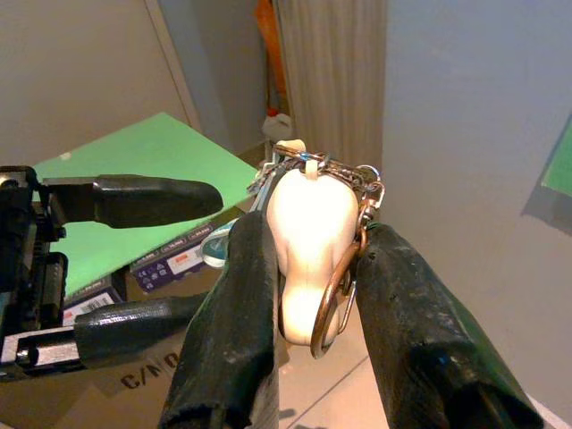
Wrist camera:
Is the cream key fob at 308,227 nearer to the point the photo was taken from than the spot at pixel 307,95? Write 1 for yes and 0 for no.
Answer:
1
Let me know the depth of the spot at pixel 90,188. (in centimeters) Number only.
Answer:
16.3
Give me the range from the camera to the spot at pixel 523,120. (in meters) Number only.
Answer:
0.438
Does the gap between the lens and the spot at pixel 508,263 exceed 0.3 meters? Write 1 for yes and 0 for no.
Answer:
1
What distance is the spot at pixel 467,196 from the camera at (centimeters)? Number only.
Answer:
56.4
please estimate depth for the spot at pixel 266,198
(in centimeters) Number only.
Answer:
10.3
